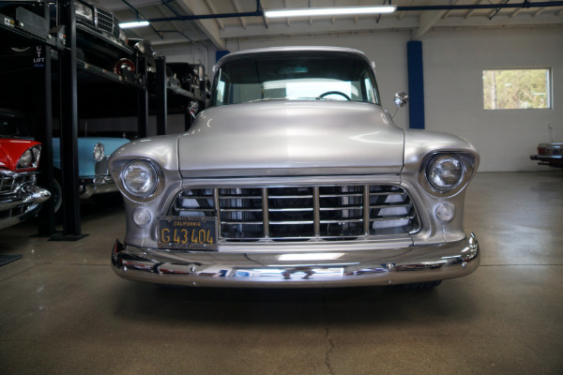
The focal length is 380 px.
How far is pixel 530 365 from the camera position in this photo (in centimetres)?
143

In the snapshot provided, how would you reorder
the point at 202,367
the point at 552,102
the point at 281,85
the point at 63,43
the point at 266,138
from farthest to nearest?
the point at 552,102, the point at 63,43, the point at 281,85, the point at 266,138, the point at 202,367

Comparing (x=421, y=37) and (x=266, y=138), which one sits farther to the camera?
(x=421, y=37)

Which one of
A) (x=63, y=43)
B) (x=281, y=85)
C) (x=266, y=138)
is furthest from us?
(x=63, y=43)

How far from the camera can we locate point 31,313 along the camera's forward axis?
197cm

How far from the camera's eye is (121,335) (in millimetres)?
1724

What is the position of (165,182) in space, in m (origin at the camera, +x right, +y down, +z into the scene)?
(-0.53, -0.02, 1.71)

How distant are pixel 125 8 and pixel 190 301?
1030 cm

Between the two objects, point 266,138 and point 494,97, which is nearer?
point 266,138

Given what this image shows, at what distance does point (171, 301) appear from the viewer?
2.07 metres

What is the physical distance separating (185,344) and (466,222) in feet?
11.6

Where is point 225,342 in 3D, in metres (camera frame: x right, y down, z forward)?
(-0.24, 0.67, 1.63)

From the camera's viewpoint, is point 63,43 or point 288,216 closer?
point 288,216

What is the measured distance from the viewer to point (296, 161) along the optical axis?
1.63 meters

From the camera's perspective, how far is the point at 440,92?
40.0 ft

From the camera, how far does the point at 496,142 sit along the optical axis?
1224cm

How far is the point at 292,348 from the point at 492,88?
13.2 meters

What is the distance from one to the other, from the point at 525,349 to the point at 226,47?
43.1 ft

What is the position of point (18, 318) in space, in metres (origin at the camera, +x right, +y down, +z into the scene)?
(-1.34, 0.67, 1.91)

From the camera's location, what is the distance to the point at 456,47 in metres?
12.1

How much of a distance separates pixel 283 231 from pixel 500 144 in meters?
12.7

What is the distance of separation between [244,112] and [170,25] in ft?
38.0

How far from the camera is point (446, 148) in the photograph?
166 cm
